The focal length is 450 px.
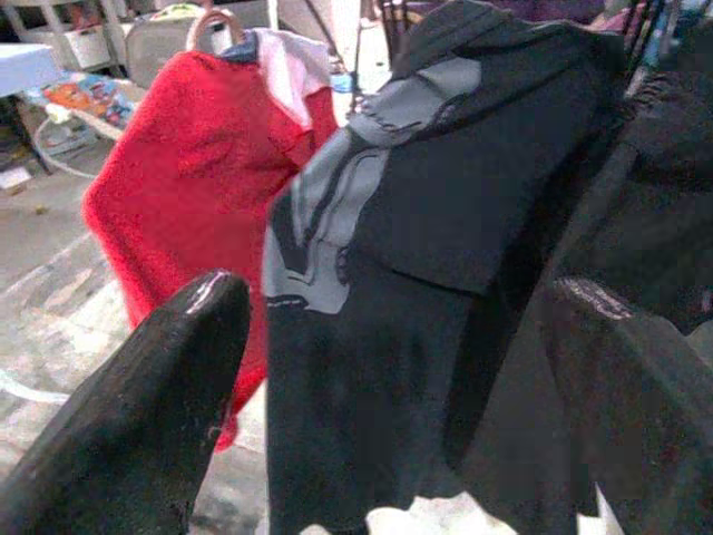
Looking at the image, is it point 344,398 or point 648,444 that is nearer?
point 648,444

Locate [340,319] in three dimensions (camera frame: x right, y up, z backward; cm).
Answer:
(-1.3, -4.7, -37.0)

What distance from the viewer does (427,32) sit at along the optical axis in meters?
0.289

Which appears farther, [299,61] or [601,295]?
[299,61]

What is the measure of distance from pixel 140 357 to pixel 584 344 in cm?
7.6

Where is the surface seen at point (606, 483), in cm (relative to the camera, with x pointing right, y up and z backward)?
(4.3, -3.8, -7.8)

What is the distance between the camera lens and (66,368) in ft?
3.522

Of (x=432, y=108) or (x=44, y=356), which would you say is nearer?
(x=432, y=108)

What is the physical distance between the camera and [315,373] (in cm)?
39.2

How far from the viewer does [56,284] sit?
4.333 ft

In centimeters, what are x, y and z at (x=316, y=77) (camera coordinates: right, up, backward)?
(-4.3, 20.2, -49.2)

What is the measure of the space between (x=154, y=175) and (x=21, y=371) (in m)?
0.979

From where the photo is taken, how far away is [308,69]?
47.7 centimetres

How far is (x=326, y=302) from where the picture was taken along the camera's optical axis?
35.8 centimetres

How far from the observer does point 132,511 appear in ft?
0.198

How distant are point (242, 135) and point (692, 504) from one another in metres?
0.433

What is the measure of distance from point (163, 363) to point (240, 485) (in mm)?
895

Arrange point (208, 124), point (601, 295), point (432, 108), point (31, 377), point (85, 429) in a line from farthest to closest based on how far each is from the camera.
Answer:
point (31, 377), point (208, 124), point (432, 108), point (601, 295), point (85, 429)

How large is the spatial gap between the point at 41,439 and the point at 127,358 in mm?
14

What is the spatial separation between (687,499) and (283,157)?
458 mm

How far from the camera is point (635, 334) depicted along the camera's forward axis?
0.072 metres

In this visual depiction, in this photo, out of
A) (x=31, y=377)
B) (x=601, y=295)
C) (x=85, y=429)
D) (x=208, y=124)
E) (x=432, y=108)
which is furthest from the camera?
(x=31, y=377)

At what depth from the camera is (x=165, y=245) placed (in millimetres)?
415
